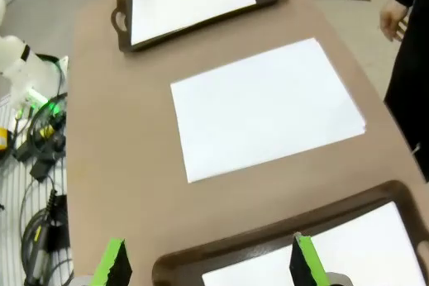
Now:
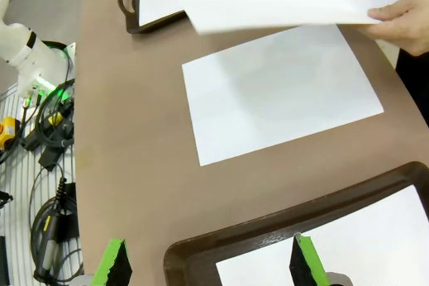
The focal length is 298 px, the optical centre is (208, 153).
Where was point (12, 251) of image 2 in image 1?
[3, 259]
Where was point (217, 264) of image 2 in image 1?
[203, 276]
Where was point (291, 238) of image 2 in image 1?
[274, 252]
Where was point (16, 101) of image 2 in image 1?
[8, 112]
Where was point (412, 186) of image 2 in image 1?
[392, 202]
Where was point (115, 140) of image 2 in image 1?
[106, 155]
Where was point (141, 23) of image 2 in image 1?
[133, 42]
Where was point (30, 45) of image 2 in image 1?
[24, 58]
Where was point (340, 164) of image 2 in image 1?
[322, 182]
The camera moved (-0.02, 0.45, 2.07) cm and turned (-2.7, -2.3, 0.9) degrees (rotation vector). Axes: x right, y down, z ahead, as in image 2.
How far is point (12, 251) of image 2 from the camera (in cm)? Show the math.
Same point in image 1: (3, 259)
Lens distortion: too large to triangulate
Depth by eye ~ 69.6 cm
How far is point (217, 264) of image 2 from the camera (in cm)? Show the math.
Same point in image 1: (203, 276)
Lens distortion: too large to triangulate
Depth by eye ~ 38.9 cm
